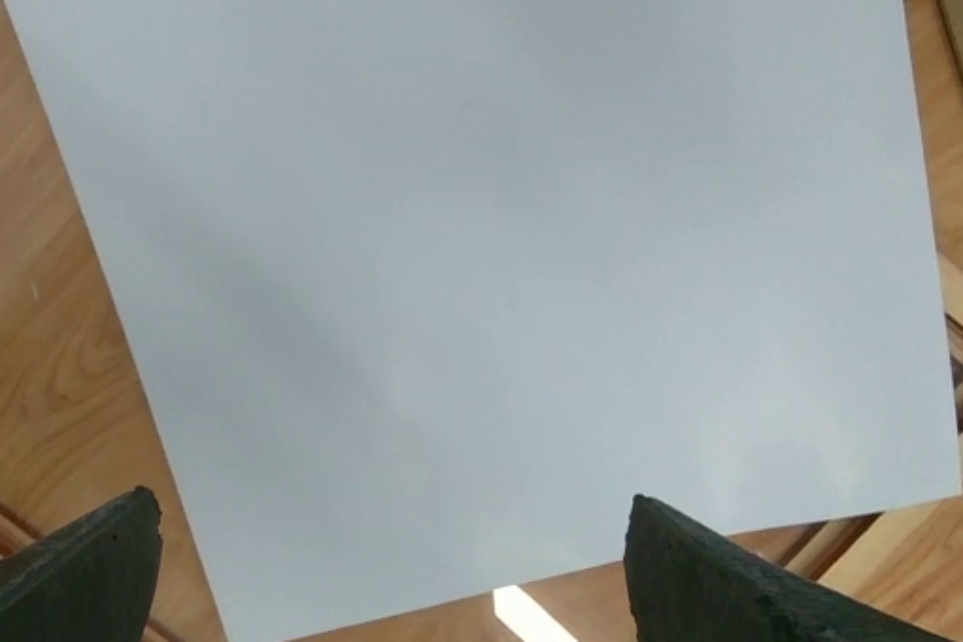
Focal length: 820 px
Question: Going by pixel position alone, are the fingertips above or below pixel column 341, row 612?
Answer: above

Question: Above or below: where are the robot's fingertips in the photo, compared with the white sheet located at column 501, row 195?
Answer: below

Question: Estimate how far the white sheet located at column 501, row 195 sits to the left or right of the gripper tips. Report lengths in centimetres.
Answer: right by 4.1 cm

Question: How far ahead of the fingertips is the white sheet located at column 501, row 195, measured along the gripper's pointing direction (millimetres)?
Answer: 185 mm

